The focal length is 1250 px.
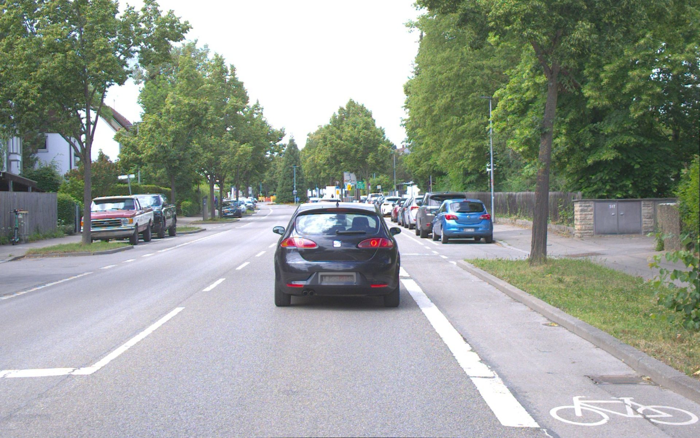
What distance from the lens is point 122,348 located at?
1258 centimetres

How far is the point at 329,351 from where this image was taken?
12329 millimetres

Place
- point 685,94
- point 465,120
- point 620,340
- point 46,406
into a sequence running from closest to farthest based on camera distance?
1. point 46,406
2. point 620,340
3. point 685,94
4. point 465,120

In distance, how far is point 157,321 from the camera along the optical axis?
15.3 metres

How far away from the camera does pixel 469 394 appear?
9733 mm

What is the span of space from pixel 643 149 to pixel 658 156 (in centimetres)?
56

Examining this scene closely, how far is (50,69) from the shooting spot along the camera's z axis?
39.4m

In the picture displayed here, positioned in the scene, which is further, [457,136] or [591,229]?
[457,136]

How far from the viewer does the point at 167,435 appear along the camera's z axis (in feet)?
26.3

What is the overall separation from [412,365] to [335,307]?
19.2 feet

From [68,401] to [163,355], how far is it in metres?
2.66

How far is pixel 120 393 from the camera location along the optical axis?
31.6ft

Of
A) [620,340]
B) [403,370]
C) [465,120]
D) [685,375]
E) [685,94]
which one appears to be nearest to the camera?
[685,375]

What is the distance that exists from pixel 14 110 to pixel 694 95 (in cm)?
2188

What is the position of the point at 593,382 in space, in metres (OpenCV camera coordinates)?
(2.06, 1.40, 10.49)

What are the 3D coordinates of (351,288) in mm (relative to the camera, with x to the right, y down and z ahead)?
(45, 946, 16116)

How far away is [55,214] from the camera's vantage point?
5145 centimetres

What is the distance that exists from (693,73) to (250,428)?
33058 mm

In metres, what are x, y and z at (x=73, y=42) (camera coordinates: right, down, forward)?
(-8.70, -5.44, 39.71)

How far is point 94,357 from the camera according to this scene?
1191cm

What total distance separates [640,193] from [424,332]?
90.6 feet

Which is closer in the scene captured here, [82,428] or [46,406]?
[82,428]
